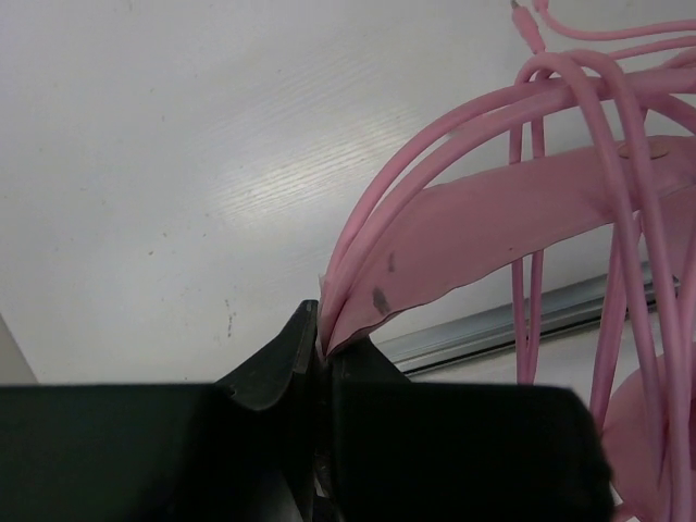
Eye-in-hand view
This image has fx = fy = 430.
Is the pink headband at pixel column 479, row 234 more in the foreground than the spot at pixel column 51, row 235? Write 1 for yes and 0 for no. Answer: 1
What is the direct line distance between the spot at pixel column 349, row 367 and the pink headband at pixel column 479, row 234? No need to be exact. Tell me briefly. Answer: approx 4 cm
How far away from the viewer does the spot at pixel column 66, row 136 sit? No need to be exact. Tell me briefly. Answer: Looks like 41 cm.
